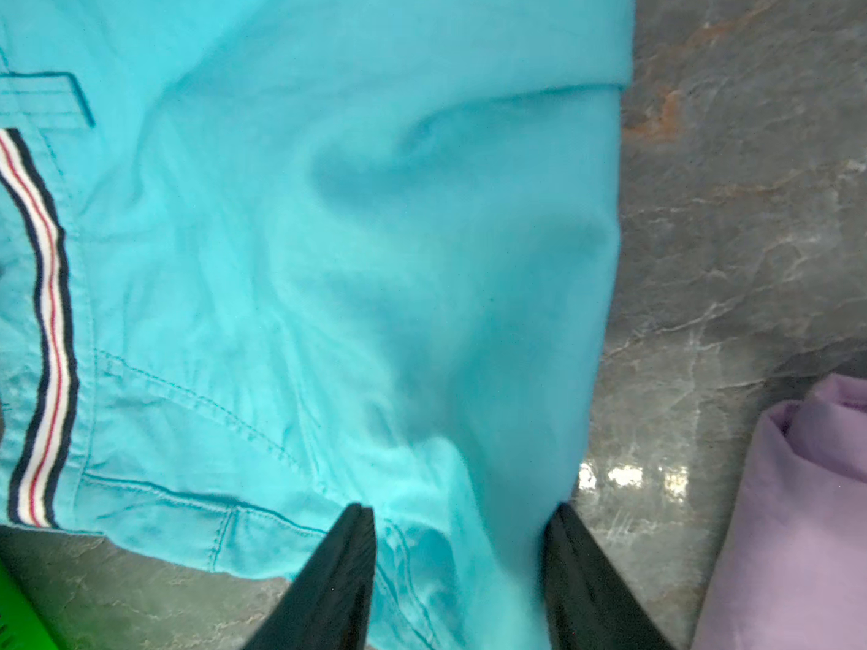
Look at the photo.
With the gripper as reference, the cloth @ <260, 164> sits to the left.
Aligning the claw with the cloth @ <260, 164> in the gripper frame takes 5.6 centimetres left and 6.7 centimetres up.
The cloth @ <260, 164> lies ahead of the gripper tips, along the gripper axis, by 6.3 centimetres.
